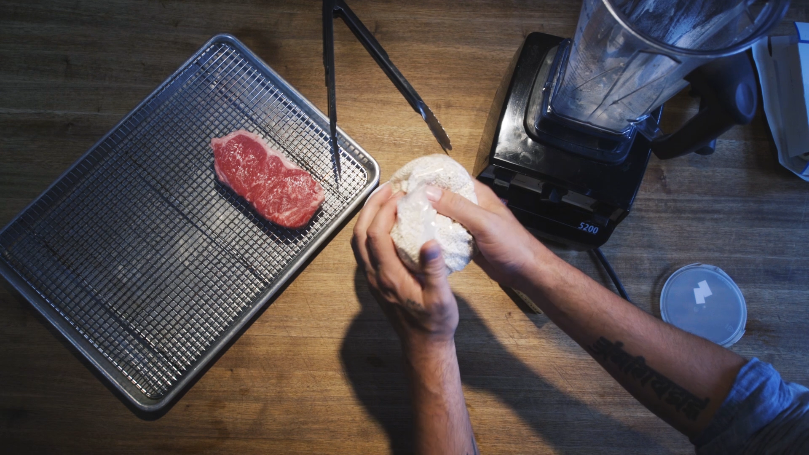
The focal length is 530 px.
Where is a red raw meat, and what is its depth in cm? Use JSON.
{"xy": [266, 179], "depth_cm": 74.3}
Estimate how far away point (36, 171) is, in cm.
79.0
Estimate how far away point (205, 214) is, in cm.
75.6
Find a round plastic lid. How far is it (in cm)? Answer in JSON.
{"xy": [705, 303], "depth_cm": 77.5}
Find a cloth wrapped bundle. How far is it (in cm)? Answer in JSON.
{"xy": [426, 216], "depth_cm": 56.1}
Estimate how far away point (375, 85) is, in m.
0.812
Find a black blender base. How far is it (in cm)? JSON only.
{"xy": [555, 170], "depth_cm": 62.5}
